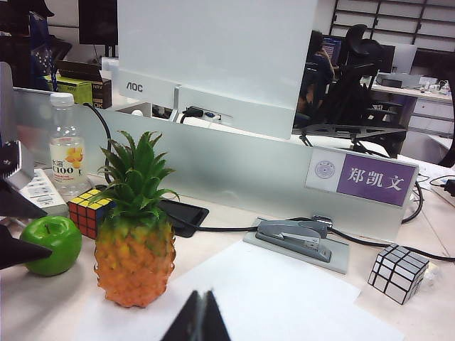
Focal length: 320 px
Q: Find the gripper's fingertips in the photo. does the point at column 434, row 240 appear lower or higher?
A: The point at column 434, row 240 is higher in the photo.
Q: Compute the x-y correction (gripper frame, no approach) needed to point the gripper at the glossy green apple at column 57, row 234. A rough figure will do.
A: You'd move 23cm to the left and 22cm down.
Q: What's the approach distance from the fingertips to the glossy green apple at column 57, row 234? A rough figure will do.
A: 26cm in the pointing direction.
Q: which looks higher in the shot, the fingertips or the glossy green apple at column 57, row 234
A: The glossy green apple at column 57, row 234 is higher in the shot.
